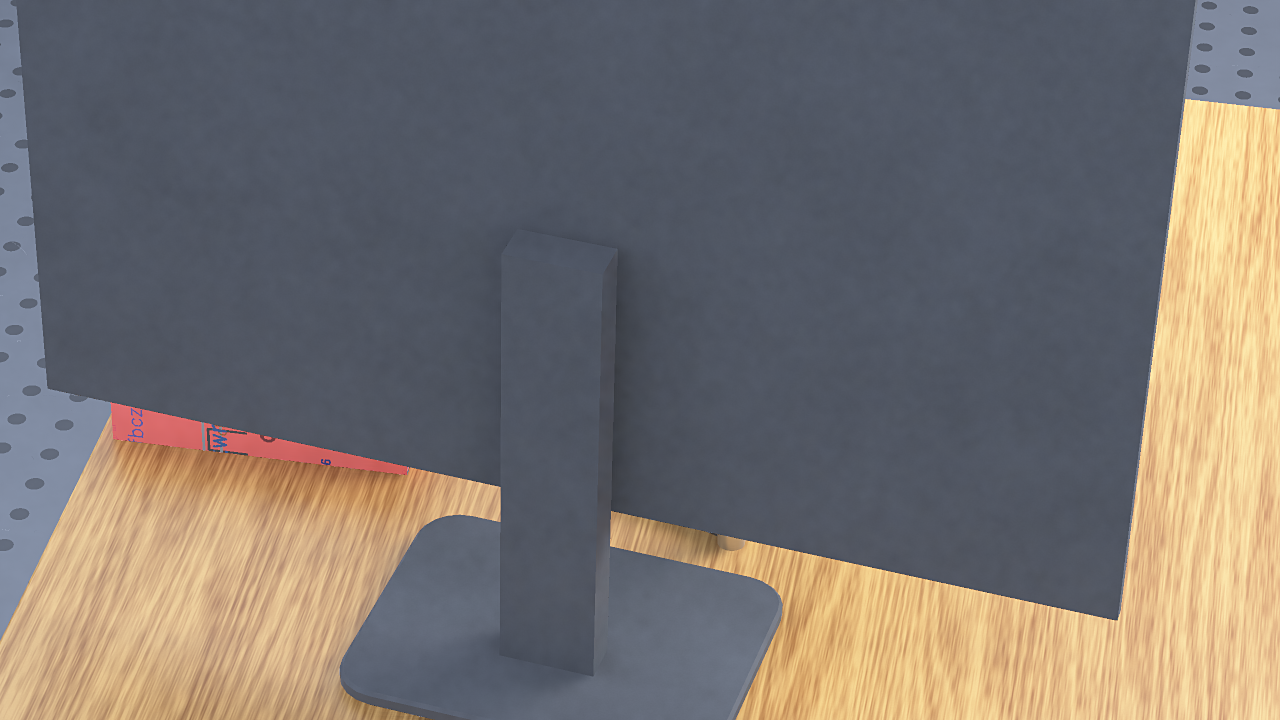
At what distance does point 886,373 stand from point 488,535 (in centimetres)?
34.0

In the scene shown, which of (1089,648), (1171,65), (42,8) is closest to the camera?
(1171,65)

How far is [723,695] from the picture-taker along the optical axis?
2.113 meters

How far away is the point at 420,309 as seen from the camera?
2.050 meters

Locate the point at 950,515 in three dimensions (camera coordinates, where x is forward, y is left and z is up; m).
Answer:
(2.017, -0.163, -0.082)

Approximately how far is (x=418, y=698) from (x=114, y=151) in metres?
0.342

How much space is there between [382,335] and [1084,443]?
38.6 centimetres

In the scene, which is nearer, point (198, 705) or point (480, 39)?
point (480, 39)

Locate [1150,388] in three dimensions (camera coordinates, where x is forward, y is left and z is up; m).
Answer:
(2.375, -0.316, -0.018)

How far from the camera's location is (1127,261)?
1.894m

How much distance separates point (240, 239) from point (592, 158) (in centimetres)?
22.0

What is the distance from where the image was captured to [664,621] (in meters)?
2.163

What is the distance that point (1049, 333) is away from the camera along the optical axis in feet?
6.340

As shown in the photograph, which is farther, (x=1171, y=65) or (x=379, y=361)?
(x=379, y=361)

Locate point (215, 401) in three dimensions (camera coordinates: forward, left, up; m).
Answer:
(2.132, 0.236, -0.023)

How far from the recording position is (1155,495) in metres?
2.286

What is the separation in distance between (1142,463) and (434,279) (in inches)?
19.97

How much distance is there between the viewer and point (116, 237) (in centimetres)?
208.8

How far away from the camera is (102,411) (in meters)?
3.446

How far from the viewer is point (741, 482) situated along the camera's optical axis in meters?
2.048

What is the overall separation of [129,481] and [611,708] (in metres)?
0.355

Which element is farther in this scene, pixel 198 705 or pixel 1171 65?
pixel 198 705

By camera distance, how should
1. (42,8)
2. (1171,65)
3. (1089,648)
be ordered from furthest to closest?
(1089,648) → (42,8) → (1171,65)
